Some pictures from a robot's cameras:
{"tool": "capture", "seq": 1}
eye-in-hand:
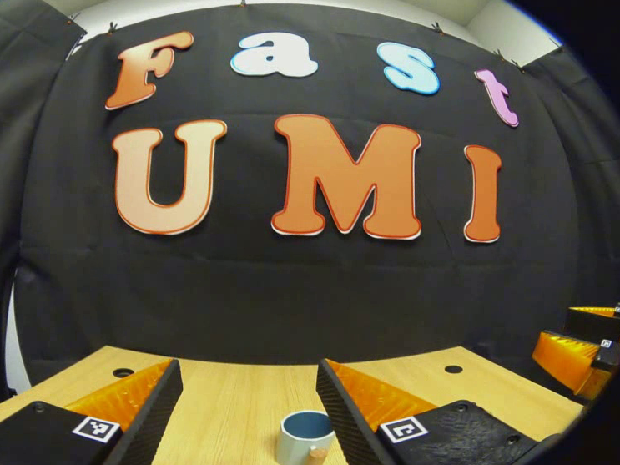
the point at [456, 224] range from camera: 72.0 cm
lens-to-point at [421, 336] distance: 71.4 cm
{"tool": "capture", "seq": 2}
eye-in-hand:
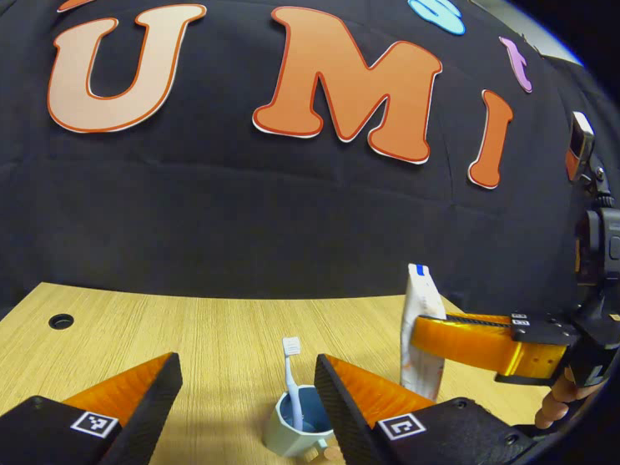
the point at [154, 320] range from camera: 41.2 cm
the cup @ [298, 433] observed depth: 18.7 cm
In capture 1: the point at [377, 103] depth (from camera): 70.7 cm
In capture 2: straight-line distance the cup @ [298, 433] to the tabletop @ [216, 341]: 27.1 cm
